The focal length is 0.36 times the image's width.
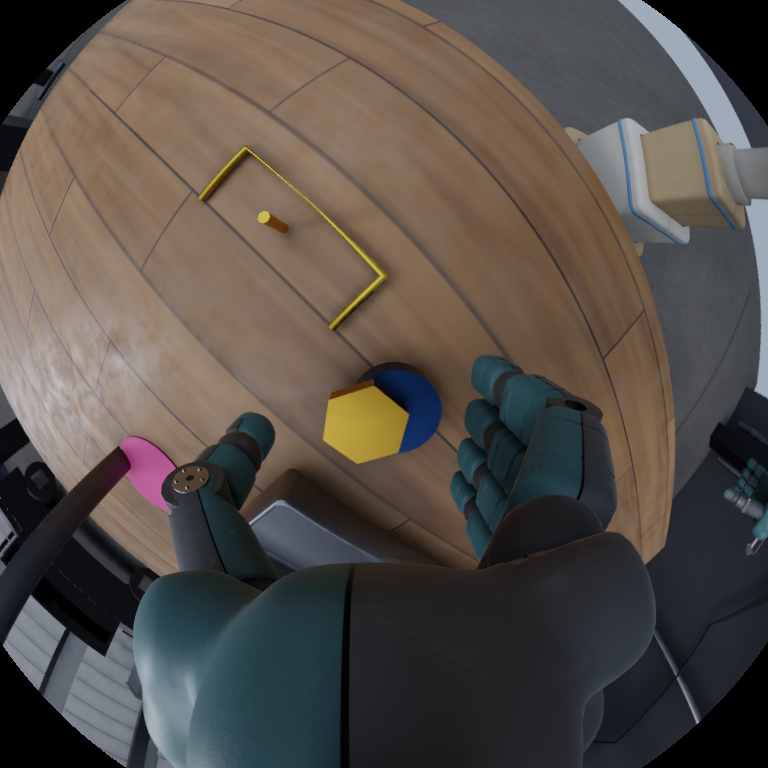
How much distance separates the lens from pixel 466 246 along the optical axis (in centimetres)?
18.9

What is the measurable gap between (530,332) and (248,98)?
0.326 m

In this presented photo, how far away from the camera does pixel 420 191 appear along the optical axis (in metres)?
0.172

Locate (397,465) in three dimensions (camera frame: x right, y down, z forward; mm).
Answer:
(13, 77, 255)

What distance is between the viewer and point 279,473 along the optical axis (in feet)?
0.833

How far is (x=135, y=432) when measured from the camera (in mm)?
232

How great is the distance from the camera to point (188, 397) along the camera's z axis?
0.221 meters

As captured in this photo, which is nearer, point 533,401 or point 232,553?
point 232,553

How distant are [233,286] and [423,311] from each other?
15.2 centimetres

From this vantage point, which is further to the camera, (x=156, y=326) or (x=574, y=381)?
(x=574, y=381)

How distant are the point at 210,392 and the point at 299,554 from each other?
8.97 inches

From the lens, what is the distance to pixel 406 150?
15.9 cm

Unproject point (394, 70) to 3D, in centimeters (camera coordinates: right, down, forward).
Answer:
(0.9, -26.3, 12.6)

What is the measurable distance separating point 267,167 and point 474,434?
24.0cm

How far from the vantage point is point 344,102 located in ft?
0.455

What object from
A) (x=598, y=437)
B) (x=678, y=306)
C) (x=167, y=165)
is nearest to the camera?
(x=598, y=437)

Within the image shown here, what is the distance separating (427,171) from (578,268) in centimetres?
15.7

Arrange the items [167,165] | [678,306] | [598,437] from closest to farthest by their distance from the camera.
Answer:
[598,437]
[167,165]
[678,306]

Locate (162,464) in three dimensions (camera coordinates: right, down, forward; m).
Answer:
(-0.257, 0.093, 0.243)

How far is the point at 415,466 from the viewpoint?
257mm

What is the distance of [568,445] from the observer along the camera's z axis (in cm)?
6.1

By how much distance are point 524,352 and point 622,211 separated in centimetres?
55.0

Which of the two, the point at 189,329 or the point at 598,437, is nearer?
the point at 598,437
